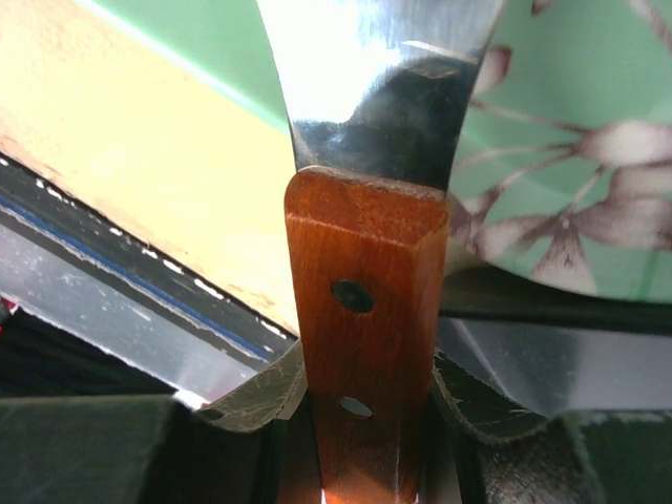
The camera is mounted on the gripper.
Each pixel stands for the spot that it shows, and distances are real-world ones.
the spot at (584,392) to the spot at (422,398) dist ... 12 centimetres
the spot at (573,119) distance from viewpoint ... 8 centimetres
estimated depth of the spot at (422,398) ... 9 centimetres
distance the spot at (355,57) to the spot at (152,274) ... 25 centimetres
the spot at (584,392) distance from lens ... 17 centimetres
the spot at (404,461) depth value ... 10 centimetres
